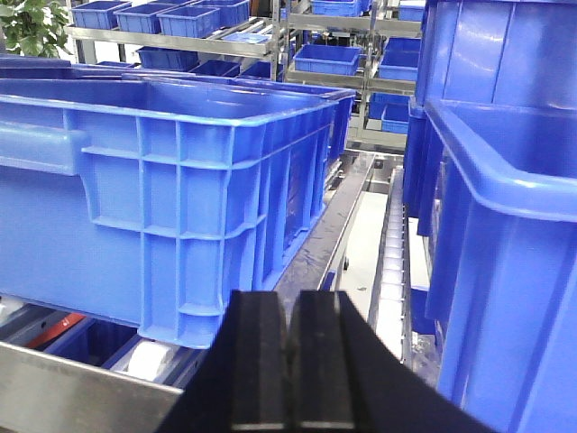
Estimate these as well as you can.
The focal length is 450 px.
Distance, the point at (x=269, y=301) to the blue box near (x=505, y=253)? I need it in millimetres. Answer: Approx. 158 mm
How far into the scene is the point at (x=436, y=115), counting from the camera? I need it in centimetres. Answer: Approx. 39.2 cm
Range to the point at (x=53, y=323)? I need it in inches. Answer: Approx. 14.6 in
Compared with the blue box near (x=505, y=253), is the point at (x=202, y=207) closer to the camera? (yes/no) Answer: No
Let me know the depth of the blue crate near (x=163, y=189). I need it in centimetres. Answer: Approx. 29.3 cm
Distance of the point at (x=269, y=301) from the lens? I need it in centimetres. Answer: Approx. 10.5 cm
